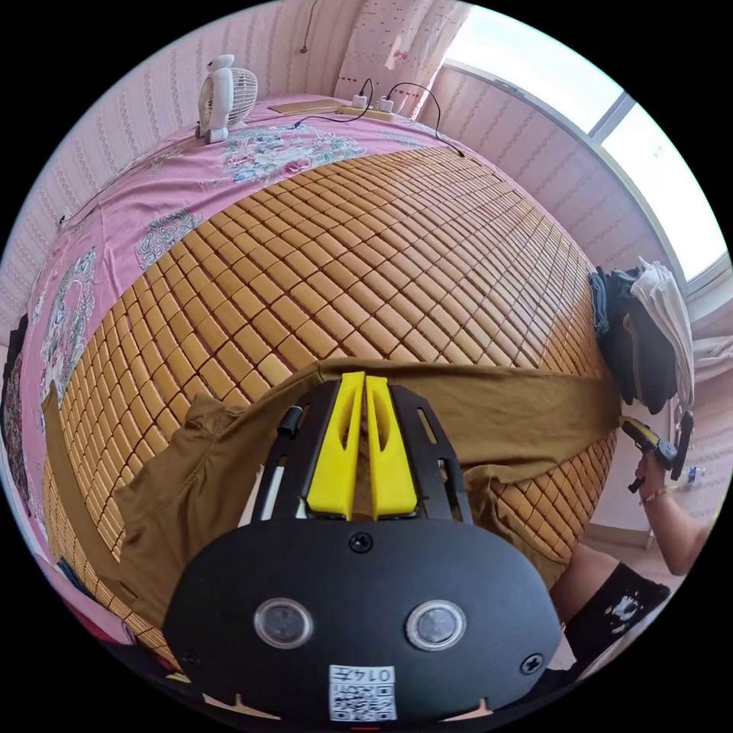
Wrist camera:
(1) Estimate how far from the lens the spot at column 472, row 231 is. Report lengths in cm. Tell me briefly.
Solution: Somewhere near 30.9 centimeters.
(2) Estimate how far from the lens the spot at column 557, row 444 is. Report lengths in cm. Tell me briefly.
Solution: Somewhere near 23.0 centimeters.
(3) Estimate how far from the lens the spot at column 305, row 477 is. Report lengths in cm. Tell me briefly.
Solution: Somewhere near 6.7 centimeters.
